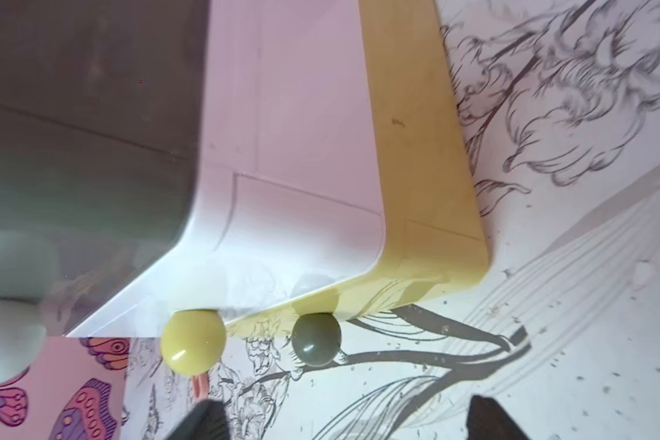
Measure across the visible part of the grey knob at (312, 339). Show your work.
True size ≈ 2.9 cm
Edge pixels: (290, 339), (341, 339)
Apparent size = 341 - 290 = 51 px
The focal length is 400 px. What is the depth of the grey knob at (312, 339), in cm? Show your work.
Distance = focal length · true size / apparent size = 400 · 2.9 / 51 = 22.7 cm
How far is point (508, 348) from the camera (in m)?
0.18
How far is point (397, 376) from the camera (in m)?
0.23
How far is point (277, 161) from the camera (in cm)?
11.9
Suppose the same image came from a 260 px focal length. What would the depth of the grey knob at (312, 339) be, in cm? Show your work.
Distance = focal length · true size / apparent size = 260 · 2.9 / 51 = 14.8 cm
